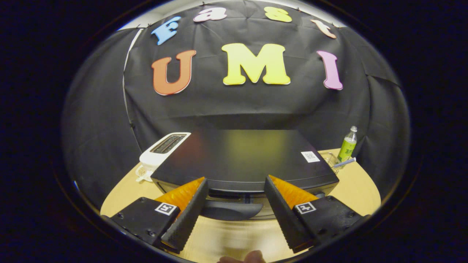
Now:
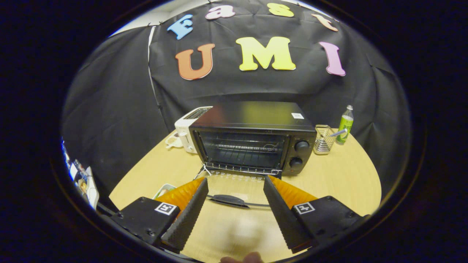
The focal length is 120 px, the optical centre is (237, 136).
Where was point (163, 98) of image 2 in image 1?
[136, 115]
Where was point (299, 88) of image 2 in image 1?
[293, 107]
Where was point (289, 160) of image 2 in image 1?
hidden
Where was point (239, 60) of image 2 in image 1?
[224, 72]
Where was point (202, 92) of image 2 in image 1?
[177, 111]
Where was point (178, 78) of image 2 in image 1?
[151, 92]
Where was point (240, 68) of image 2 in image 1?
[224, 81]
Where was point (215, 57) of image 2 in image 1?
[195, 67]
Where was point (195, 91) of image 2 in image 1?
[169, 109]
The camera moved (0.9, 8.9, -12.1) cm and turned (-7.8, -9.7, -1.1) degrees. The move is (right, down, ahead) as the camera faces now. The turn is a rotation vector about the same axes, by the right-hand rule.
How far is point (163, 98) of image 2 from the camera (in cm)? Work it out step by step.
Same point in image 1: (136, 115)
Lens distortion: too large to triangulate
Depth by eye ≈ 78.6 cm
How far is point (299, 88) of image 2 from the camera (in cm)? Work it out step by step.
Same point in image 1: (293, 107)
Lens distortion: too large to triangulate
Depth by eye ≈ 58.3 cm
